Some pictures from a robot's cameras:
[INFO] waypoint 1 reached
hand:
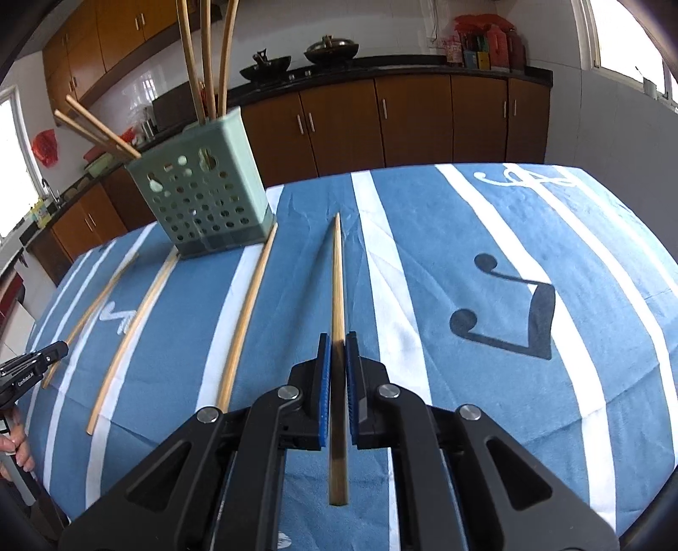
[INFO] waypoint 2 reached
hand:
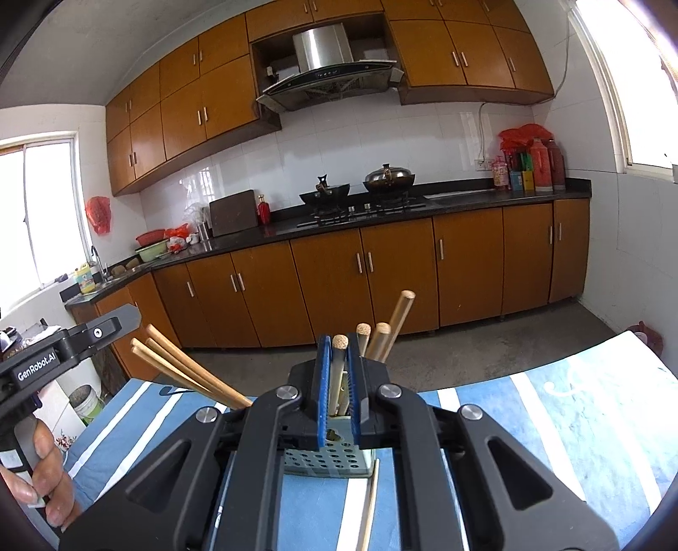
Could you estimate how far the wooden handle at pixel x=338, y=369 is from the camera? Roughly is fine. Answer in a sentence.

From where the picture was taken, the wooden handle at pixel x=338, y=369 is about 0.12 meters away.

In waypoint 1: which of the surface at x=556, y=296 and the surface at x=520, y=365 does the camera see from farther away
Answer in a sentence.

Of the surface at x=556, y=296 and the surface at x=520, y=365, the more remote from the camera is the surface at x=556, y=296.

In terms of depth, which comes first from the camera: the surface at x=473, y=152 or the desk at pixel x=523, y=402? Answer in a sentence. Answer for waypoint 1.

From the camera's viewpoint, the closer of the surface at x=473, y=152 and the desk at pixel x=523, y=402 is the desk at pixel x=523, y=402.

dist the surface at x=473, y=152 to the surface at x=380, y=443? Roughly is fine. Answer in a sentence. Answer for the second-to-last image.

The 3D distance between the surface at x=473, y=152 and the surface at x=380, y=443 comes to 1.65 meters.

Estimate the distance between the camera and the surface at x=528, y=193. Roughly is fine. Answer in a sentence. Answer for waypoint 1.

The z-distance from the camera to the surface at x=528, y=193 is 0.28 meters.

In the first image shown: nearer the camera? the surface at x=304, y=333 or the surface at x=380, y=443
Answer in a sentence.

Looking at the surface at x=304, y=333 and the surface at x=380, y=443, what sits nearer the lens is the surface at x=380, y=443.

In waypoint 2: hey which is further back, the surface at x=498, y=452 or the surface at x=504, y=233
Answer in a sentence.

Comparing how far the surface at x=498, y=452 and the surface at x=504, y=233 are from the camera, the farther is the surface at x=504, y=233.

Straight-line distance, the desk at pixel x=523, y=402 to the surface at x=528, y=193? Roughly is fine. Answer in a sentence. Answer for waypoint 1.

The desk at pixel x=523, y=402 and the surface at x=528, y=193 are 0.29 meters apart.

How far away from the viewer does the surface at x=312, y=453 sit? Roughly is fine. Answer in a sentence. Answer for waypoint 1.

Along the camera's viewing axis, the surface at x=312, y=453 is 0.12 meters out.

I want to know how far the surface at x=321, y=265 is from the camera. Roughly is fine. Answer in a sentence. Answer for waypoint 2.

The image puts the surface at x=321, y=265 at a depth of 1.41 meters.

